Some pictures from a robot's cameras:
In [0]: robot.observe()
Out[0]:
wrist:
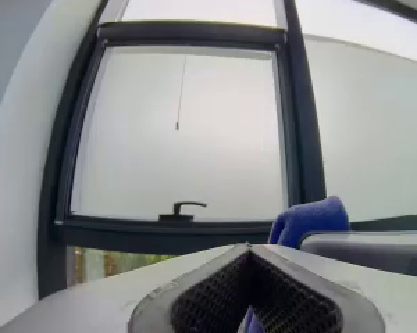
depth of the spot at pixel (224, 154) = 774 millimeters
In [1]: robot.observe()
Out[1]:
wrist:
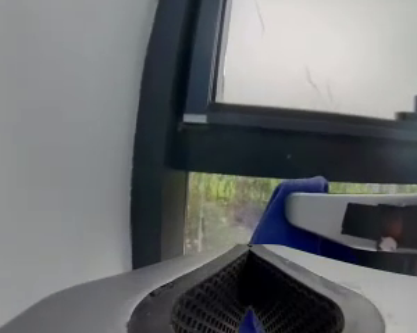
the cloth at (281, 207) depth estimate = 155 millimeters
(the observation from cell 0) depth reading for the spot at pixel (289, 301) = 75 millimeters
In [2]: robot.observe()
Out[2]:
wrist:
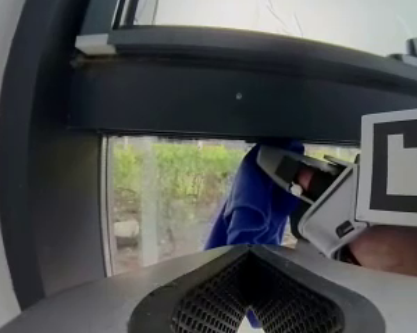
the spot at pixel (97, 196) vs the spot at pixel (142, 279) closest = the spot at pixel (142, 279)
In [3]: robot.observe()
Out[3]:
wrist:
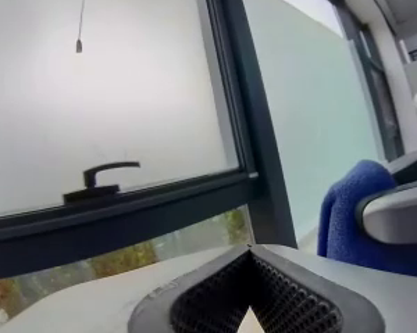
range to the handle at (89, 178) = 446 millimeters
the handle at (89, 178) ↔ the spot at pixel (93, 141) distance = 84 millimeters
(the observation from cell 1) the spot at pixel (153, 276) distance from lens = 80 millimeters
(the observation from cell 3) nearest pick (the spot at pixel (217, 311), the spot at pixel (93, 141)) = the spot at pixel (217, 311)
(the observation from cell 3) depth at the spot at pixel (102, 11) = 466 millimeters
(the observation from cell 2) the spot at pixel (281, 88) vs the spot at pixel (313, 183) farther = the spot at pixel (281, 88)
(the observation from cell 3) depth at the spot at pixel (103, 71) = 474 millimeters
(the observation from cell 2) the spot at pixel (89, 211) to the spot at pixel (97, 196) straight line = 24 millimeters
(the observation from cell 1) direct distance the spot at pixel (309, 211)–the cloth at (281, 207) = 26 millimeters
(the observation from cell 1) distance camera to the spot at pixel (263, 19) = 327 millimeters
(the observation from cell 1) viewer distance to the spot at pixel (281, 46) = 327 millimeters
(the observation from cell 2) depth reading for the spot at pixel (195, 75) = 179 millimeters
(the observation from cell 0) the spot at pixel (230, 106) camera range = 801 millimeters
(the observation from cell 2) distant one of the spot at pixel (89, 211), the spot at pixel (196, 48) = the spot at pixel (89, 211)
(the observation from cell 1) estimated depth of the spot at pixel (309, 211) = 132 millimeters
